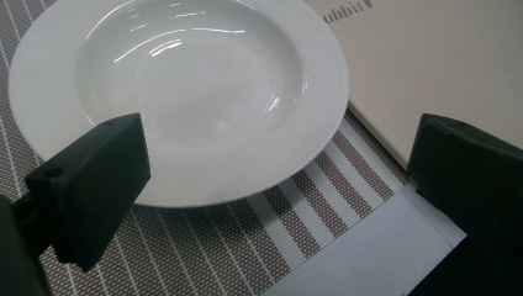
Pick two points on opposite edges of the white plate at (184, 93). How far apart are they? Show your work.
True span ~ 19.9 cm
Opposite edges: (11, 103), (345, 103)
Span in pixels = 345 - 11 = 334 px
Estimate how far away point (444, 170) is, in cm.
7.7
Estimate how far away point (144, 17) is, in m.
0.21
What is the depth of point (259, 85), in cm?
21.0
